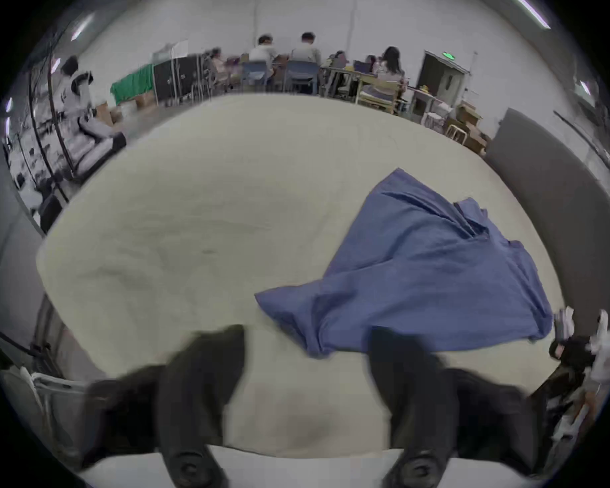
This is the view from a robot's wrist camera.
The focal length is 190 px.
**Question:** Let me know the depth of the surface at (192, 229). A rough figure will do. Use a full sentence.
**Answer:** From the viewpoint of this photo, the surface at (192, 229) is 27 centimeters away.

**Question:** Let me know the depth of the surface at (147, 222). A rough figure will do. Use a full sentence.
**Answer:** From the viewpoint of this photo, the surface at (147, 222) is 27 centimeters away.

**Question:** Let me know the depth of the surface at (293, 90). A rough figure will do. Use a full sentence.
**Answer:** From the viewpoint of this photo, the surface at (293, 90) is 249 centimeters away.

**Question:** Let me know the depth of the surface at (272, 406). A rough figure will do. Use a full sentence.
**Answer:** From the viewpoint of this photo, the surface at (272, 406) is 15 centimeters away.

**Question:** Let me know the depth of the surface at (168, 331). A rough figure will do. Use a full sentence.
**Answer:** From the viewpoint of this photo, the surface at (168, 331) is 17 centimeters away.

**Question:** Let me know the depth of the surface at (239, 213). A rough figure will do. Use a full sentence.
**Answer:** From the viewpoint of this photo, the surface at (239, 213) is 30 centimeters away.

